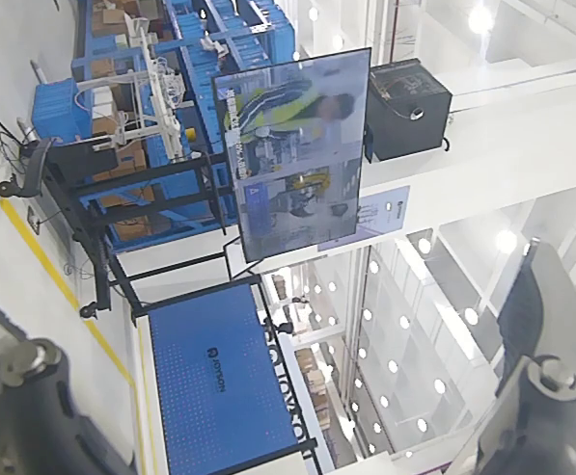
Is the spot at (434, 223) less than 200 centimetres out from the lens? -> Nope
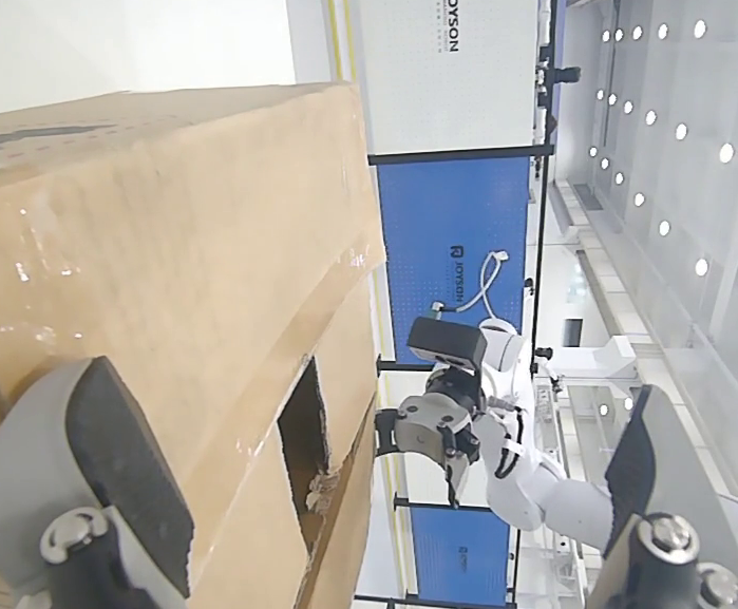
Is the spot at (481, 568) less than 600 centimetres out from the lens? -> Yep
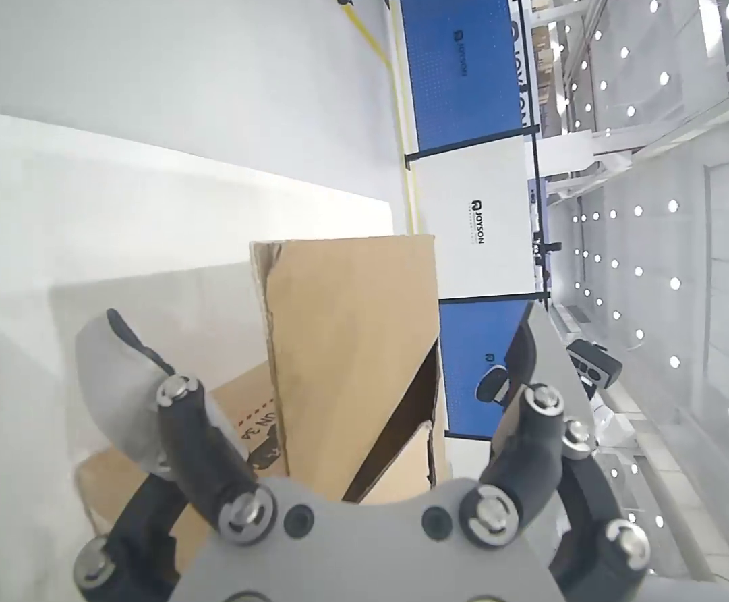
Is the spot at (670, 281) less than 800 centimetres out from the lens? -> Yep
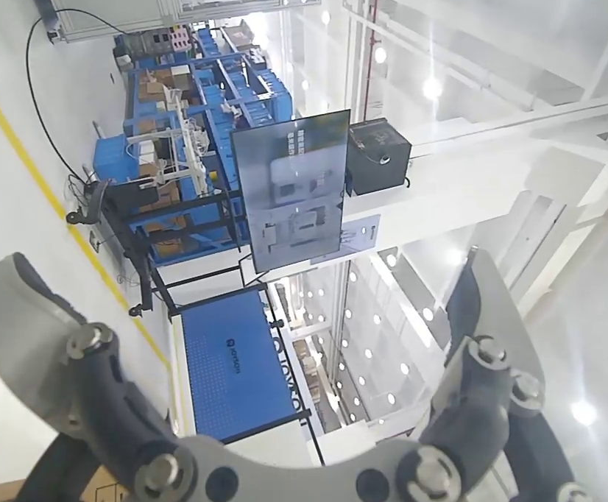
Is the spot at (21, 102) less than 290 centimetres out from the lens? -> Yep
